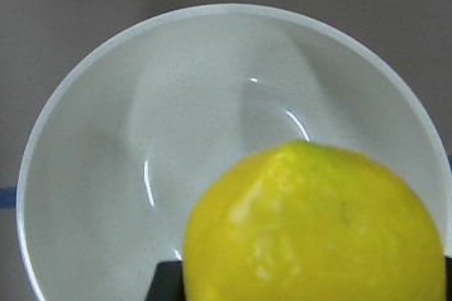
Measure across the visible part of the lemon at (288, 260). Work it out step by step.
Actual size ≈ 6.2 cm
Edges: (182, 260), (445, 260)
Size in the image = 445 − 182 = 263 px
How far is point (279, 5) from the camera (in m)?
0.259
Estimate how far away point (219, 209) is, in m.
0.143
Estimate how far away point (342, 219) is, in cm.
13.1
